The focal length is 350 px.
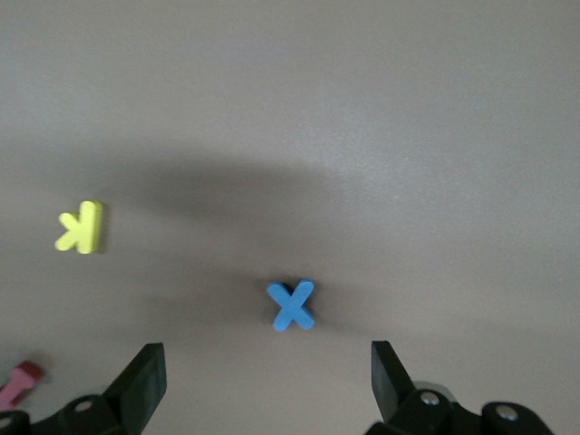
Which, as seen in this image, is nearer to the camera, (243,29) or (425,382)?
(243,29)

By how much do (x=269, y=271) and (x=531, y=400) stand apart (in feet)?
0.65

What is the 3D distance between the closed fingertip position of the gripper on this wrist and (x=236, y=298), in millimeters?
68

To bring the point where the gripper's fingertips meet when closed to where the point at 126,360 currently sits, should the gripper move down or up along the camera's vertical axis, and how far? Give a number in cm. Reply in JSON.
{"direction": "down", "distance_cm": 3.4}

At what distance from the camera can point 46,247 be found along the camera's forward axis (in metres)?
0.22

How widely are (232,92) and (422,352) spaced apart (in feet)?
0.68

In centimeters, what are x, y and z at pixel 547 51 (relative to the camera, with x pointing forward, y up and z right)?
(20.6, 9.9, 15.2)

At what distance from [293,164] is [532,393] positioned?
0.22m

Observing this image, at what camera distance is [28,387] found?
0.23 metres

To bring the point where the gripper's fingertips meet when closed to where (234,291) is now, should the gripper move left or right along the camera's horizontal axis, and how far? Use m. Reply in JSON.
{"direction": "left", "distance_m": 0.026}

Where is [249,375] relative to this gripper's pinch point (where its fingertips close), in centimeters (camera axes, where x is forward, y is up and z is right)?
(6.9, -4.5, -1.7)

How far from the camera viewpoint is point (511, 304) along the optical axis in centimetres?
22.7

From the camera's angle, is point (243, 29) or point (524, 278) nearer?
point (243, 29)

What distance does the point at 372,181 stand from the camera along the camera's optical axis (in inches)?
8.51

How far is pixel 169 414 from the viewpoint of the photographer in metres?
0.24

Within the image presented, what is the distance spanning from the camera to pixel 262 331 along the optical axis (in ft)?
0.75

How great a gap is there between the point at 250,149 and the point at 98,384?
18.7cm

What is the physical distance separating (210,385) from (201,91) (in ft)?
0.62

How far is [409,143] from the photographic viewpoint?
213mm

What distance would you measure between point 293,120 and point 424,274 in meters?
0.13

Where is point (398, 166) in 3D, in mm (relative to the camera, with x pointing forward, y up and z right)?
(215, 32, 65)

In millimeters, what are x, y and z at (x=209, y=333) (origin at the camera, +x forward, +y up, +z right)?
(229, -75, -54)

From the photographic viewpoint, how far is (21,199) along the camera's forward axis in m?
0.22

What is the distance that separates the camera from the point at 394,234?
221mm
